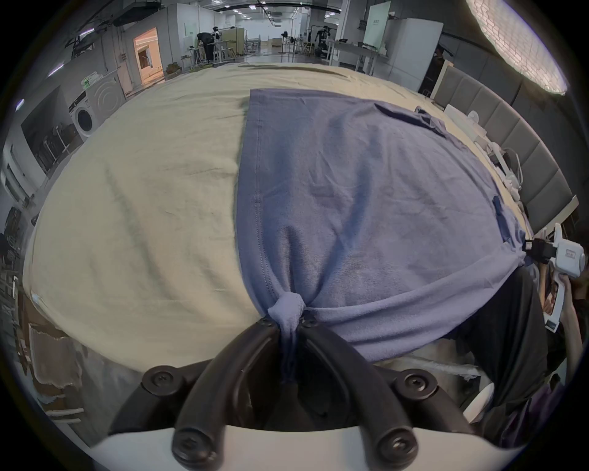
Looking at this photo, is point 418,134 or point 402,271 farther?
point 418,134

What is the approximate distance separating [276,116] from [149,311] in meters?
0.289

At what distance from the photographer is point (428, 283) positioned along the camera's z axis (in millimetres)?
143

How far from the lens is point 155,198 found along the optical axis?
0.146 meters

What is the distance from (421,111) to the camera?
0.311 metres

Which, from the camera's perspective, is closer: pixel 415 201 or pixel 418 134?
pixel 415 201

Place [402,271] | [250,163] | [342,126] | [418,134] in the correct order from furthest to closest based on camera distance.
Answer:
[418,134]
[342,126]
[250,163]
[402,271]

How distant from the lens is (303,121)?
8.32 inches

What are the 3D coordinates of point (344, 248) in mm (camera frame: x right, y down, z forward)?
(45, 11, 150)

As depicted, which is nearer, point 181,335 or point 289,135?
point 181,335

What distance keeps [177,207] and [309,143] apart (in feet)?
0.542

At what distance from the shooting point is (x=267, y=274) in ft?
0.442

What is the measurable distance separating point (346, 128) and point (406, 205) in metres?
0.136

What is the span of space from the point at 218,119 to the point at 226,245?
0.215 metres

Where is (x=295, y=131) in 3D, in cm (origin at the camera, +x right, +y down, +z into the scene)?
(0.1, -13.5, 19.9)

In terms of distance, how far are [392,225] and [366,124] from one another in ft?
0.571

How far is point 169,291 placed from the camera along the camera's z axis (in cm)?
12.6

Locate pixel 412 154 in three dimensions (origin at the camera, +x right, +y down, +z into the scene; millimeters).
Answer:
(183, -128, 212)

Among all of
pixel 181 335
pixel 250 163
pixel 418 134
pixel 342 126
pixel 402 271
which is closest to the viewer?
pixel 181 335

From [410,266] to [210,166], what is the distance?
0.775ft

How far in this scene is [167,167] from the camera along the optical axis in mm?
164

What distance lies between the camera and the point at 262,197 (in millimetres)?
160

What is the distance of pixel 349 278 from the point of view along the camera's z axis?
5.51 inches
